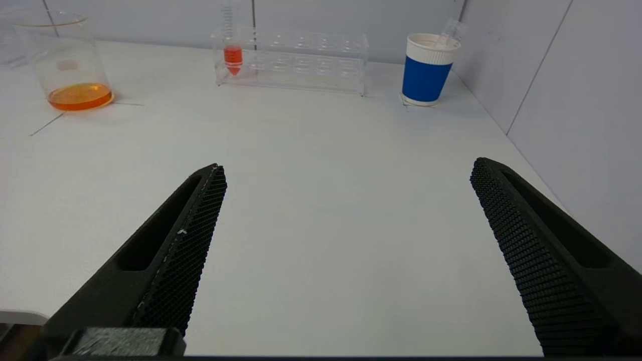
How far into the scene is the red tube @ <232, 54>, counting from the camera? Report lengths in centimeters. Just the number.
50.3
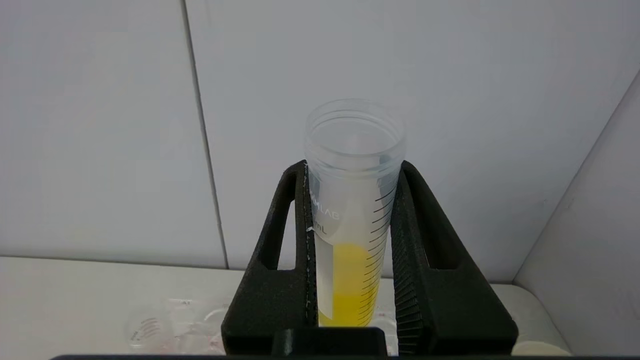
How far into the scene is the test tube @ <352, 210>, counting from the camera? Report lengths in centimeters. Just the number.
11.2
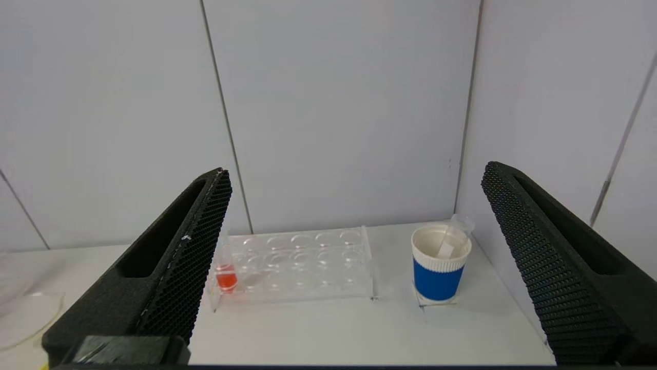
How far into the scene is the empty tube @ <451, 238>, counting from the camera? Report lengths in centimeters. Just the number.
45.7
